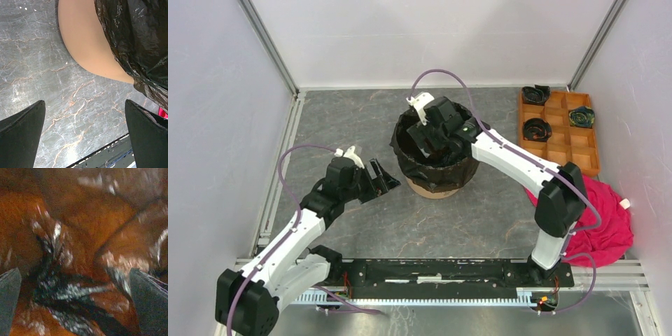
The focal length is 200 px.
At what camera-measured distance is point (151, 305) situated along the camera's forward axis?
10.8 centimetres

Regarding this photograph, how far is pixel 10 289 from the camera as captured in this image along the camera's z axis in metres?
0.12

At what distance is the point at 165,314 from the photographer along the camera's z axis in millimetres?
91

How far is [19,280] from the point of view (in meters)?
0.15

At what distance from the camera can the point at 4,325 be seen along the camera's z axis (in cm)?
11.4
